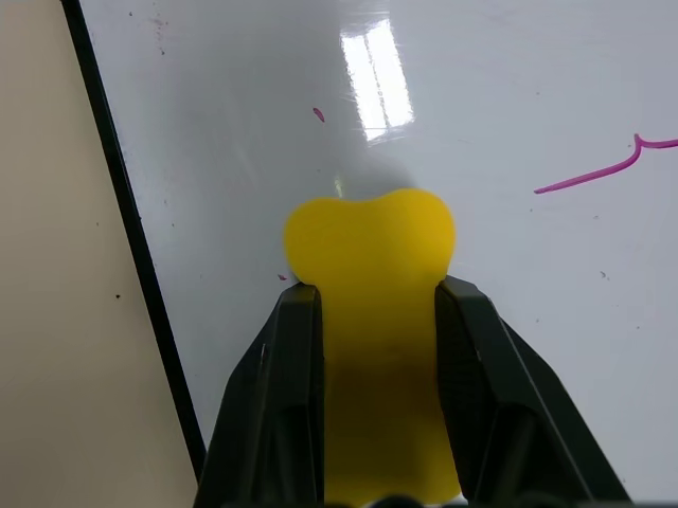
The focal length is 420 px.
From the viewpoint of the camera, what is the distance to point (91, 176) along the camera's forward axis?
111 millimetres

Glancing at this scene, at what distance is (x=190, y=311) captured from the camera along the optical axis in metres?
0.12

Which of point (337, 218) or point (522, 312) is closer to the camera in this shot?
point (337, 218)

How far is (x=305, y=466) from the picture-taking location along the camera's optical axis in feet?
0.21

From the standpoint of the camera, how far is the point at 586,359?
0.12 metres

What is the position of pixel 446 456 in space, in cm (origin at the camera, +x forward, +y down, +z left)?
(8.6, 4.2, -2.3)

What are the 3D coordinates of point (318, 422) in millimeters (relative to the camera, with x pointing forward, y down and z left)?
(67, 27, 2)

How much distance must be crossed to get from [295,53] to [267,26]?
1.0 cm

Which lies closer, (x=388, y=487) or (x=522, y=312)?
(x=388, y=487)

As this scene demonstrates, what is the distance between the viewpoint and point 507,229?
0.12 meters

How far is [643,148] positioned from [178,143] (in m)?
0.13

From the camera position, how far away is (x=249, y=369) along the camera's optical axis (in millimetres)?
69

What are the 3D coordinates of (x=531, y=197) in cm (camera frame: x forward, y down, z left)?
(11.7, -1.6, -5.6)

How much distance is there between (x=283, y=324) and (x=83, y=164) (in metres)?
0.08

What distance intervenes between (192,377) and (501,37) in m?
0.13

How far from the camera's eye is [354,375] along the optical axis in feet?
0.29

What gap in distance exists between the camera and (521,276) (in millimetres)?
119

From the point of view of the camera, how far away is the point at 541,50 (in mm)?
114

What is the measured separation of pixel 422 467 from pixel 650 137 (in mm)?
110

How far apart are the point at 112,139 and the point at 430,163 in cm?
8.7
